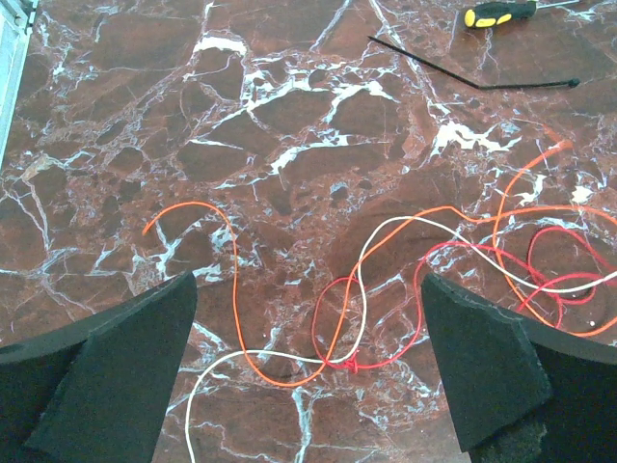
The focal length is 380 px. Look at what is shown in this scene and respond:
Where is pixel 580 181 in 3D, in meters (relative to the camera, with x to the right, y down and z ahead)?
(0.260, -0.049, 0.357)

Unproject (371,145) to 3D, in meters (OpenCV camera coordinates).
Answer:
(0.063, -0.088, 0.381)

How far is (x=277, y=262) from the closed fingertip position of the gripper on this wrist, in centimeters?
18.9

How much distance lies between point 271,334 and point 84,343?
243 mm

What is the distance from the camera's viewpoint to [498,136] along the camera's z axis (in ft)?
1.25

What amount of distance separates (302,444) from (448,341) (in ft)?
0.69

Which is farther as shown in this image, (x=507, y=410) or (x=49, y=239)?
(x=49, y=239)

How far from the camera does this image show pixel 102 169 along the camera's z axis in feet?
1.25

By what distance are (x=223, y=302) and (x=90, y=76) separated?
0.32 meters

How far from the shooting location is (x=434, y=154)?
1.228ft

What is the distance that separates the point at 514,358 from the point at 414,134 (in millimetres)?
335

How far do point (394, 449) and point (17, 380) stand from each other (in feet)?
0.92

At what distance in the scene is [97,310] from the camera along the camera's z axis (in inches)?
12.85

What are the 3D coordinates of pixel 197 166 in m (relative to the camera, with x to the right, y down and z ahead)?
(-0.113, -0.067, 0.379)

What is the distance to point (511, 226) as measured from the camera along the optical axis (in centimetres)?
34.2

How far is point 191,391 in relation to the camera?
0.30m

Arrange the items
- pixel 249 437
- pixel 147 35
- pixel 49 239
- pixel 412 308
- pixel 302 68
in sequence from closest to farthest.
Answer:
pixel 249 437, pixel 412 308, pixel 49 239, pixel 302 68, pixel 147 35

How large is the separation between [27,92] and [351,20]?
38.4 cm

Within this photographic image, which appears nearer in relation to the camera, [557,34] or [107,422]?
[107,422]

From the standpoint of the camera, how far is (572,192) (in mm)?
353

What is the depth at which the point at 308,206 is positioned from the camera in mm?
357

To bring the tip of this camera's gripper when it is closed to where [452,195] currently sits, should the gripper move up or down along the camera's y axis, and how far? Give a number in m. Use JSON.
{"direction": "up", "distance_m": 0.053}

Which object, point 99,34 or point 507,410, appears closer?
point 507,410

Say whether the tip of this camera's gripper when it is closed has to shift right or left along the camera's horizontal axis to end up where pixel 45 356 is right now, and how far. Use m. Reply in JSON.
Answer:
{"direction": "left", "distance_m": 0.042}

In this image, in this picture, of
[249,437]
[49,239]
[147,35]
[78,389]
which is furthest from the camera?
[147,35]

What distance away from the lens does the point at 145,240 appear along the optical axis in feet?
1.15

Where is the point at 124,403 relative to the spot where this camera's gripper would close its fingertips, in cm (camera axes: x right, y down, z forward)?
(-4.0, 2.5, -5.7)
